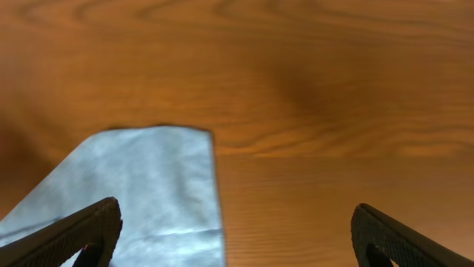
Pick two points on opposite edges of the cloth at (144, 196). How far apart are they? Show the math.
Real size ≈ 25.9 cm
Endpoints: (27, 196), (217, 196)
Apparent size = 217 - 27 = 190 px
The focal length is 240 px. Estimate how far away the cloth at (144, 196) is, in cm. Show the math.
Depth = focal length × real size / apparent size = 240 × 25.9 / 190 = 32.7 cm
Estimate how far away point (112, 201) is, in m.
0.091
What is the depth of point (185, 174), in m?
0.350
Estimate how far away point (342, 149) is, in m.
0.372
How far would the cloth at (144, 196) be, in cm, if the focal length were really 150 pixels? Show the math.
Depth = focal length × real size / apparent size = 150 × 25.9 / 190 = 20.4 cm
